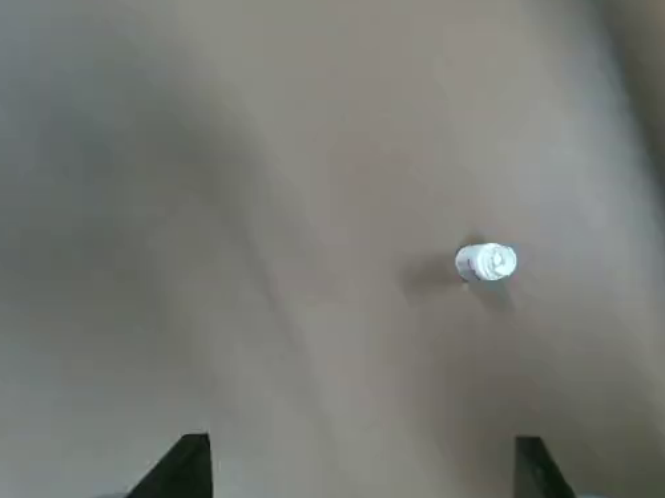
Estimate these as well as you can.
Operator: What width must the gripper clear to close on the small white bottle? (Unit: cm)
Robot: About 3.2 cm
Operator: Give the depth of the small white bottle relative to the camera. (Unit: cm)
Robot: About 44.9 cm
